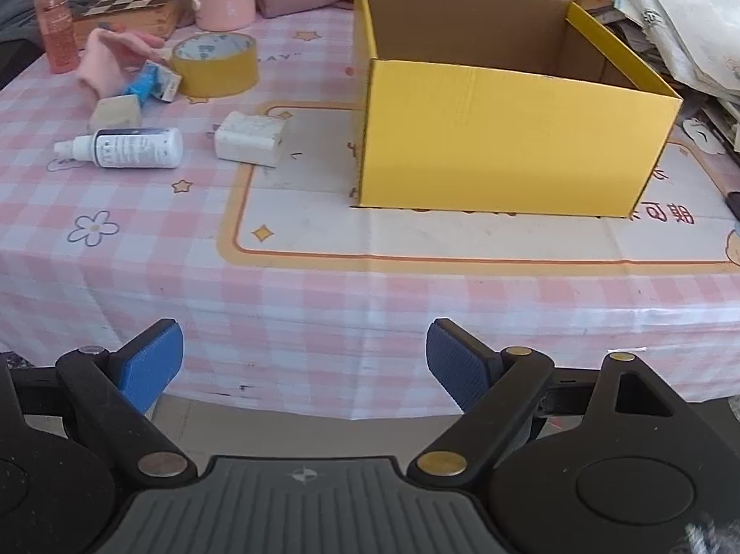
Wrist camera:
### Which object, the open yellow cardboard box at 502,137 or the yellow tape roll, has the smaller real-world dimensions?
the yellow tape roll

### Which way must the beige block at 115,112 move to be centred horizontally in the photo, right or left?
right

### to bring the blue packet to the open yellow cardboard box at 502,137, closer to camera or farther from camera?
closer

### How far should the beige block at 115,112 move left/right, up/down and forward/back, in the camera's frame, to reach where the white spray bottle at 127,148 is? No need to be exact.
right: 28 millimeters, down: 39 millimeters, back: 38 millimeters

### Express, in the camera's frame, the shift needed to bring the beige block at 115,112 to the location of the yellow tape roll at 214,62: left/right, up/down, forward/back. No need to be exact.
right: 83 millimeters, up: 57 millimeters, forward: 45 millimeters

